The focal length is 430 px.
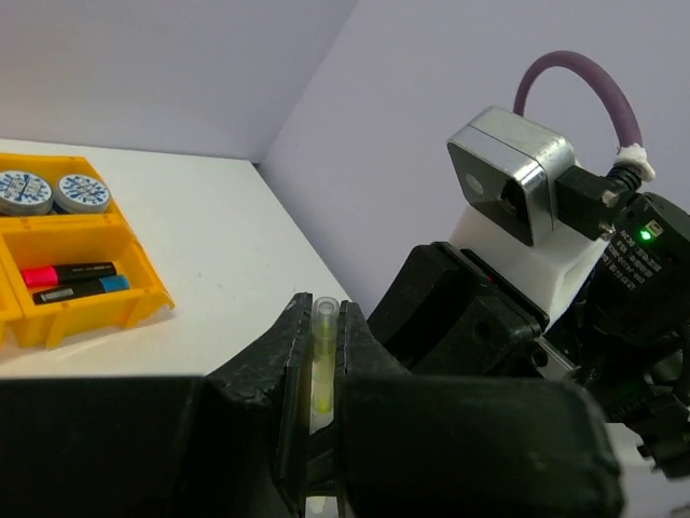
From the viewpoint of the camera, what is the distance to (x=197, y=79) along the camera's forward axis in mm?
750

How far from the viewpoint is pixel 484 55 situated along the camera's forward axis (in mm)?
684

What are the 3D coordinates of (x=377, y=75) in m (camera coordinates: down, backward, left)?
(-0.360, -0.808, -0.063)

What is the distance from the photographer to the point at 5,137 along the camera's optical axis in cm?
61.3

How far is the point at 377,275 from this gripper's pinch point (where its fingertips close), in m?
0.720

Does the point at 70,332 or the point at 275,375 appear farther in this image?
the point at 70,332

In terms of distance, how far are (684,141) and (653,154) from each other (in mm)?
33

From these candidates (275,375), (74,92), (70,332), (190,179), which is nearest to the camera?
(275,375)

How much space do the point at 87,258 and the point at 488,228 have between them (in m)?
0.518

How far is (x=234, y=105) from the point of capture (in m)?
0.845

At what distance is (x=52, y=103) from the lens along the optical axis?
24.99 inches

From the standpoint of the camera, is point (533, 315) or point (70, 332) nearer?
point (533, 315)

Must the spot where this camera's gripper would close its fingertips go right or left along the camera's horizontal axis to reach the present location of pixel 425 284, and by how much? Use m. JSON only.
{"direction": "right", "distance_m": 0.037}

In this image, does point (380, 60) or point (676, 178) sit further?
point (380, 60)

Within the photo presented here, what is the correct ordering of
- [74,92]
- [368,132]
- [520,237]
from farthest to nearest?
[368,132] → [74,92] → [520,237]

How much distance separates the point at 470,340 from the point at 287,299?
579 millimetres

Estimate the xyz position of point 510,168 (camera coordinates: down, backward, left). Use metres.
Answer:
(-0.030, -0.135, -0.053)

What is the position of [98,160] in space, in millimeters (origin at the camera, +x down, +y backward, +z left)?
(-163, -667, 392)

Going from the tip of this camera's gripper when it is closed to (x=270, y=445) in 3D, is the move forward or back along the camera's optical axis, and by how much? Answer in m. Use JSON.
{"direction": "back", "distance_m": 0.097}

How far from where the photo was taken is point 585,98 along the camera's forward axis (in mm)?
598

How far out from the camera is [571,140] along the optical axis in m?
0.618

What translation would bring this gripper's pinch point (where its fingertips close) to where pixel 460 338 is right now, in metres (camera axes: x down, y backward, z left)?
(0.010, -0.002, -0.047)

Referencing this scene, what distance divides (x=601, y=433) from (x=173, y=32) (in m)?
0.785

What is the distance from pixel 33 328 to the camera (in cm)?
43.0

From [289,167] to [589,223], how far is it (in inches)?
35.05

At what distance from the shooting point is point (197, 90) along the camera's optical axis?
2.520 feet

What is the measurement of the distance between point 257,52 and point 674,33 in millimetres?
636
